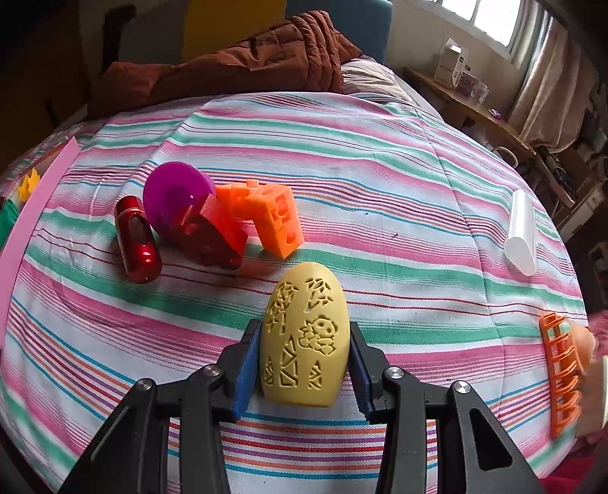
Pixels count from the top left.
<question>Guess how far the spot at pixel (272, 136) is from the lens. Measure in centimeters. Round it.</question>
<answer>22</answer>
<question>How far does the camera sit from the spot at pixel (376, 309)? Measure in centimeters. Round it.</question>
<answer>13</answer>
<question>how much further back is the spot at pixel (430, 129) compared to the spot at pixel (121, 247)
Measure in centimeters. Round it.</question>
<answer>18</answer>
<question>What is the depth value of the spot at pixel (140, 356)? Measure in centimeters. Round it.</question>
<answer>10</answer>
